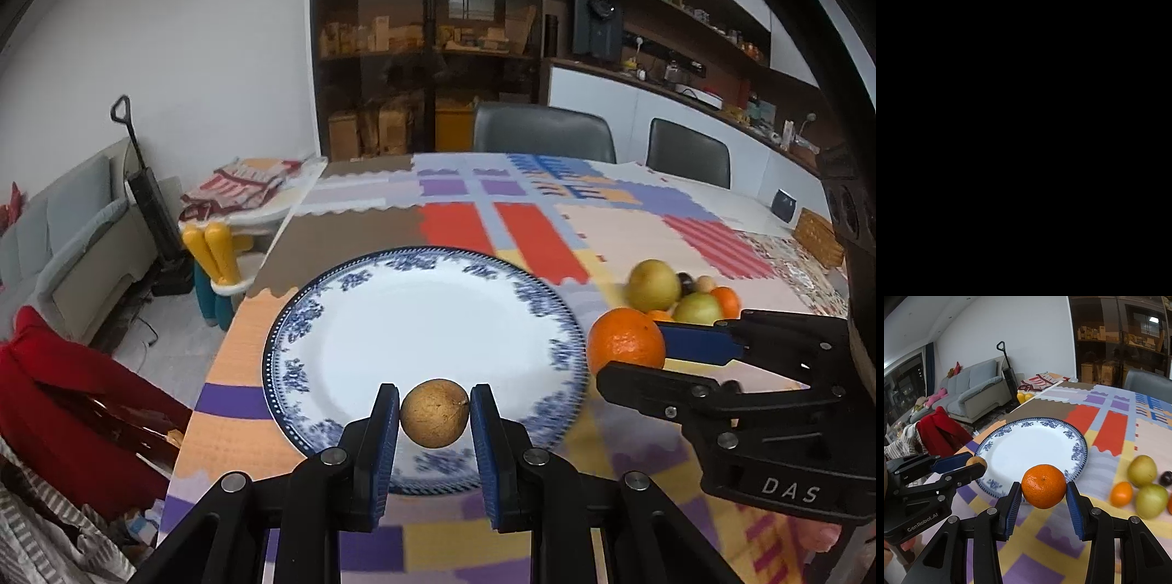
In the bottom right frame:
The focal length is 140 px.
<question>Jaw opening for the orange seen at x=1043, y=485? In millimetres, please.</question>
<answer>~38mm</answer>
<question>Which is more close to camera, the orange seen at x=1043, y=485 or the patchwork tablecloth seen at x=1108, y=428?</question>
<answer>the orange</answer>
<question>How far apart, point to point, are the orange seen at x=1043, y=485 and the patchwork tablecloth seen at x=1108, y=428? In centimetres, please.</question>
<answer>~24.8cm</answer>
